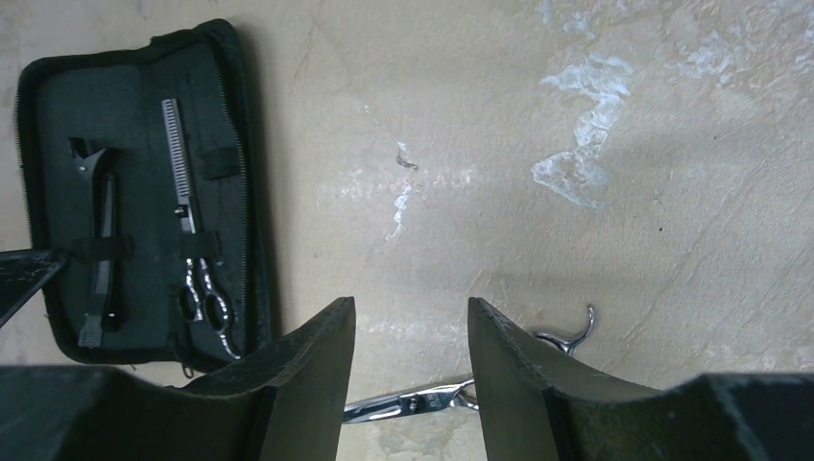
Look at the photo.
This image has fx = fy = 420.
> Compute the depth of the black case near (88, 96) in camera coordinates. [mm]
276 mm
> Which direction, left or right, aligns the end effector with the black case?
Left
